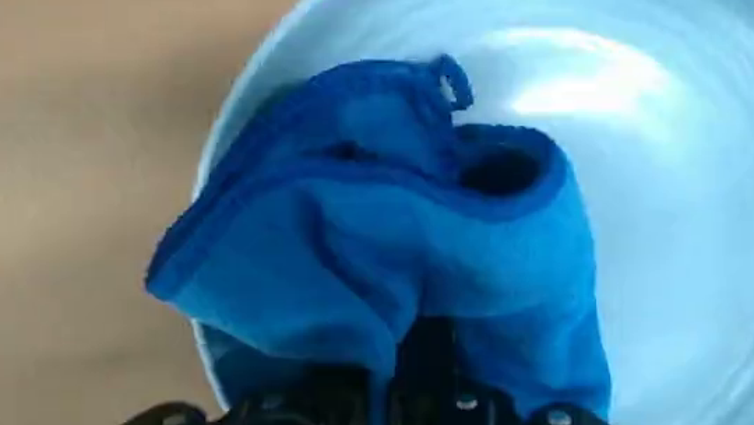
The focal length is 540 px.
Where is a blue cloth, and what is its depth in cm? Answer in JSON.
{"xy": [356, 214], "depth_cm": 12.9}
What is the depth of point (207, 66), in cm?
16.1
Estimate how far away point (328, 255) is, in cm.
12.8
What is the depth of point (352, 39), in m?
0.147
